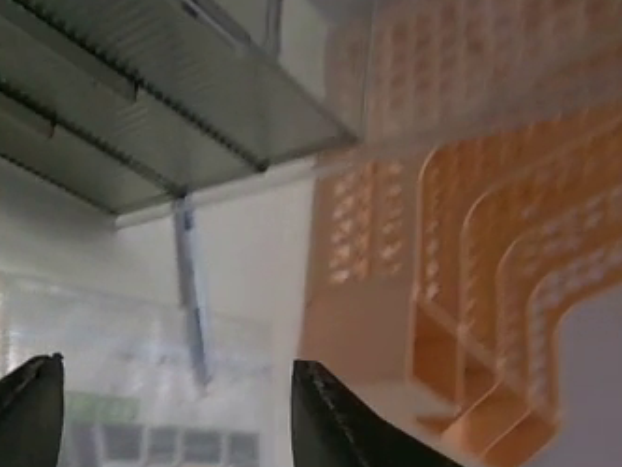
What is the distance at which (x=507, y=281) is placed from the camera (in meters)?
0.69

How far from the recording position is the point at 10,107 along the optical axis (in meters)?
0.30

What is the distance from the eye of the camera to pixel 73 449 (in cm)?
34.6

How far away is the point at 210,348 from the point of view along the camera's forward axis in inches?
17.74

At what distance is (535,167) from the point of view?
635 millimetres

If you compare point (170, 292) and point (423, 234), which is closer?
point (170, 292)

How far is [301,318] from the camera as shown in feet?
1.81

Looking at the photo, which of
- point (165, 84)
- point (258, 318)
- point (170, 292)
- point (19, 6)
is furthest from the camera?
point (258, 318)

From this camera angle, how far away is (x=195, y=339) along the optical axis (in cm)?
44.0

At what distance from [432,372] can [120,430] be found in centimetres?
27.2

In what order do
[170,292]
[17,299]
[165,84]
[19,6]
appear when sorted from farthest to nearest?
[170,292], [17,299], [165,84], [19,6]

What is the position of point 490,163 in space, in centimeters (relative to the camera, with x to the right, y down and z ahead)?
(14.1, -5.5, 62.3)

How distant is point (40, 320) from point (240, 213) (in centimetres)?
19.2

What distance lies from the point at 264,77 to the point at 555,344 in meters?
0.58

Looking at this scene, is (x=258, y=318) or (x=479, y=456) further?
(x=479, y=456)

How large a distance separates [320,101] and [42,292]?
166mm

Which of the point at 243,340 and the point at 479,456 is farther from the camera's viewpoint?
the point at 479,456

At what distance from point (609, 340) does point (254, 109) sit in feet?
2.39

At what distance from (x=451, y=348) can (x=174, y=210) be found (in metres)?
0.27

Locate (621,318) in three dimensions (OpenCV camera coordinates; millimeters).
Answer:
(356, 101, 904)

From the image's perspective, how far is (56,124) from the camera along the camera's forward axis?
312mm

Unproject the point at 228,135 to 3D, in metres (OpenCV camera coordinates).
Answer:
(-0.036, -0.041, 0.315)

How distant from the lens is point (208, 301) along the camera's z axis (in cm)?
46.1
